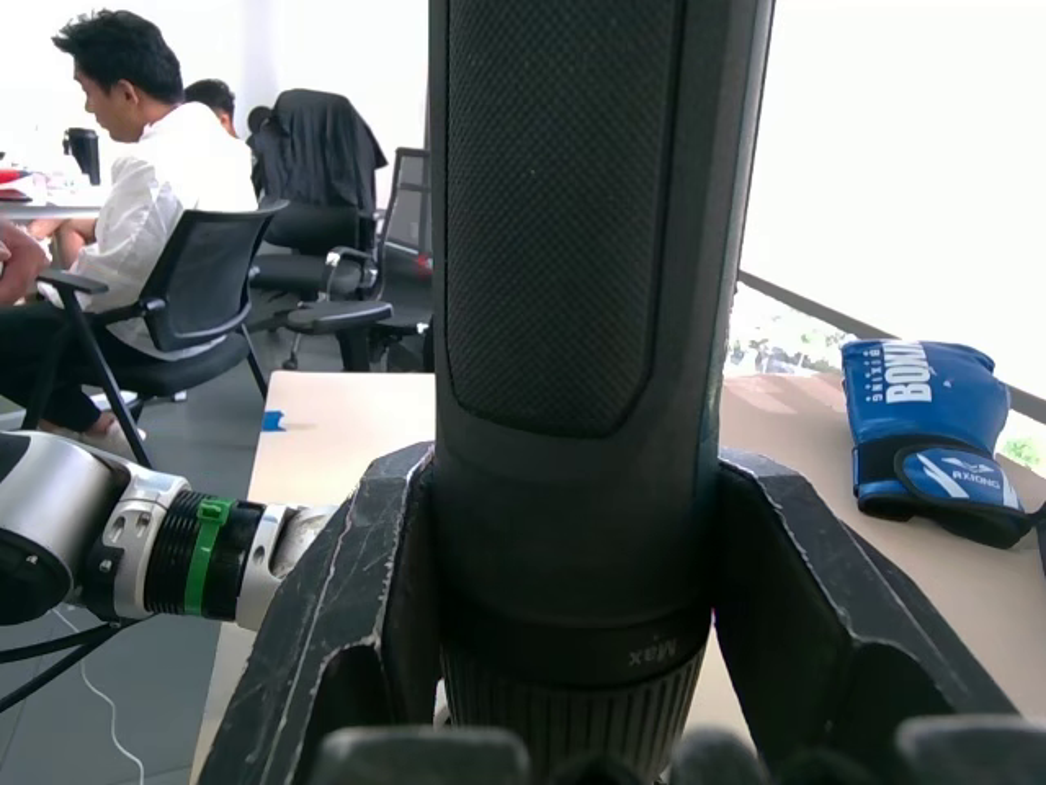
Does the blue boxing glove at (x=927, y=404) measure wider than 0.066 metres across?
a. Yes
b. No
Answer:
a. Yes
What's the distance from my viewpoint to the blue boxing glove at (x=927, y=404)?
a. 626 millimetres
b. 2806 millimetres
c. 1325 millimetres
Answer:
a. 626 millimetres
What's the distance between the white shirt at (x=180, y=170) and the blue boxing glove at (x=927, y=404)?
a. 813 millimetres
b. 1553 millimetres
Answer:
b. 1553 millimetres
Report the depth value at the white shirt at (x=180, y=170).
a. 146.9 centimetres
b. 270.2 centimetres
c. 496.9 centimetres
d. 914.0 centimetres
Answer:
a. 146.9 centimetres
